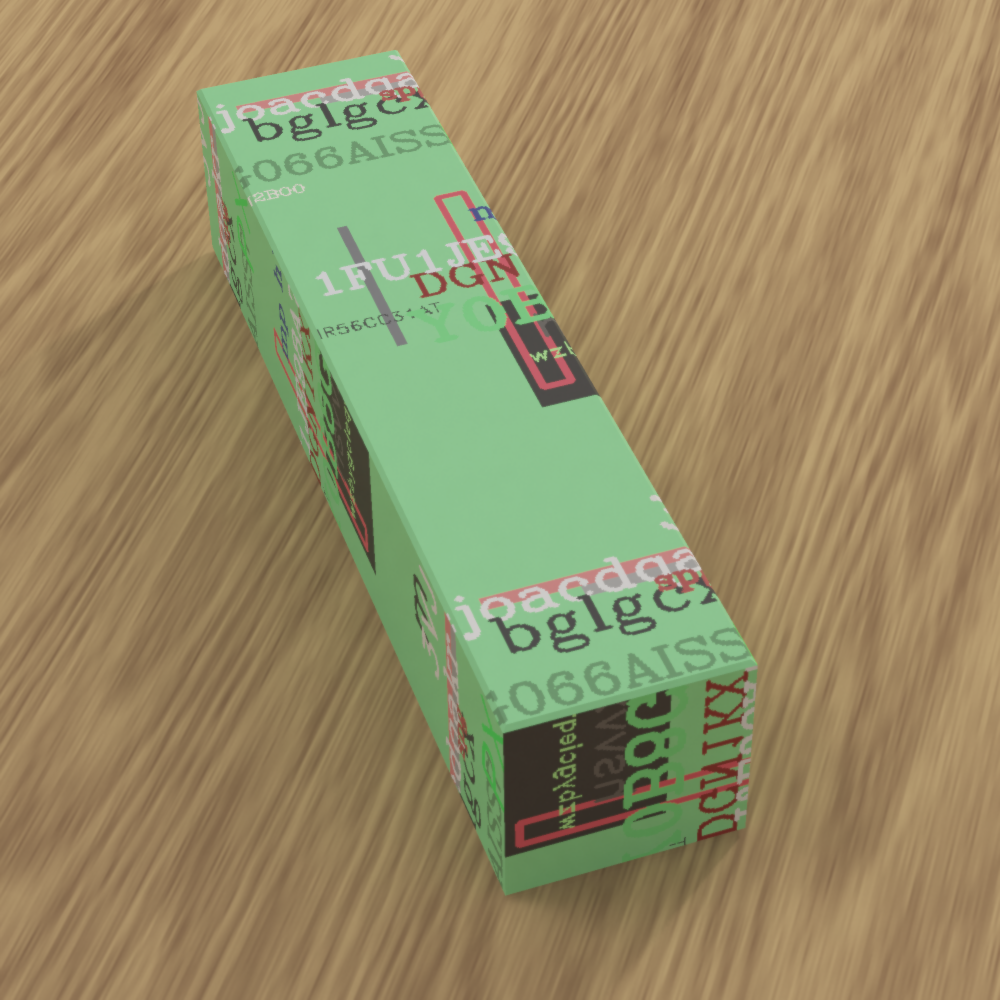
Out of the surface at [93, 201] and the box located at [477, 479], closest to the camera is the box located at [477, 479].
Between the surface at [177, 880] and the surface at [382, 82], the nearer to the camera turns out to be the surface at [177, 880].
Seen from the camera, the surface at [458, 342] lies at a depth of 47.0 centimeters.
